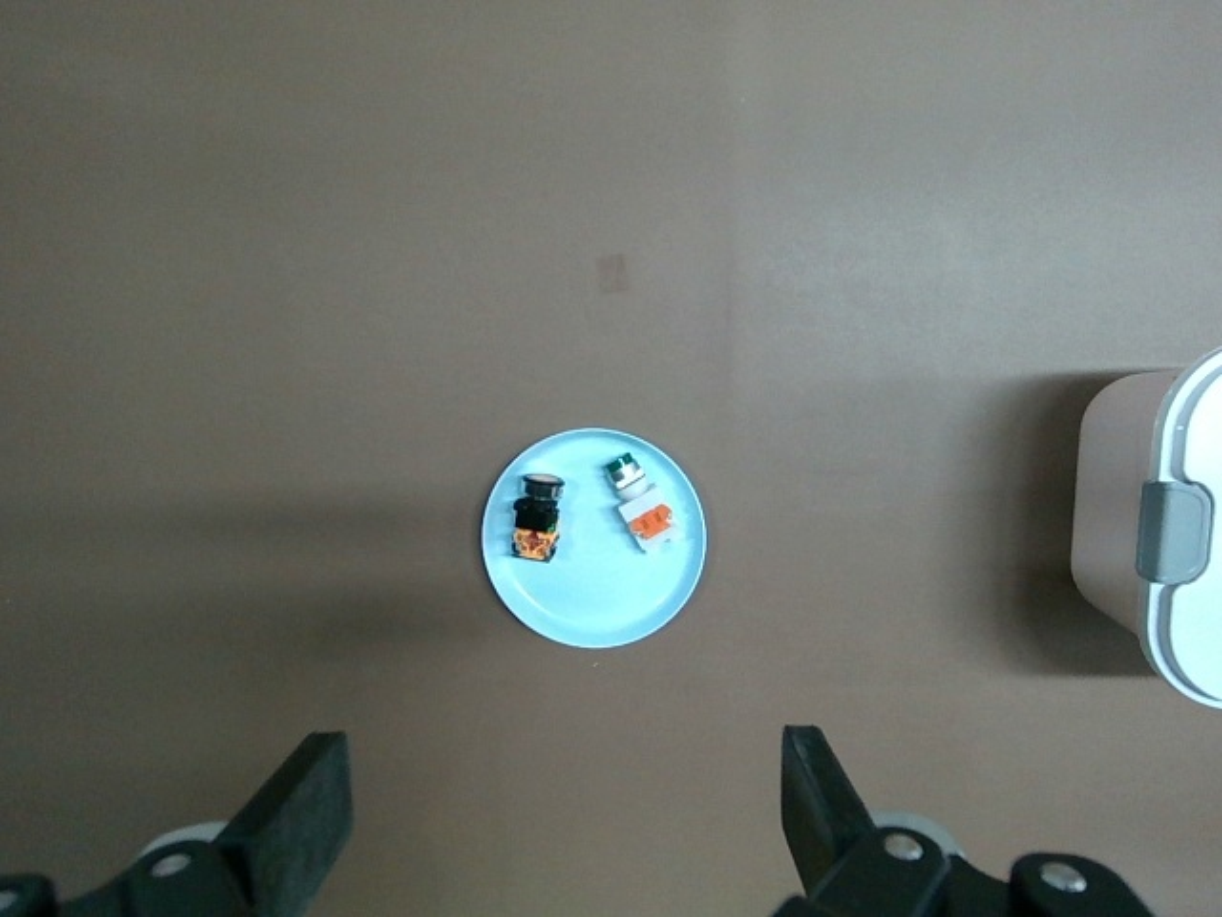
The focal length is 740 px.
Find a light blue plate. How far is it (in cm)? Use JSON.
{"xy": [604, 593], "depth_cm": 62.6}
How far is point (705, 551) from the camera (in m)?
0.622
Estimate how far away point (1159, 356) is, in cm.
59.2
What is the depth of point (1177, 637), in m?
0.466
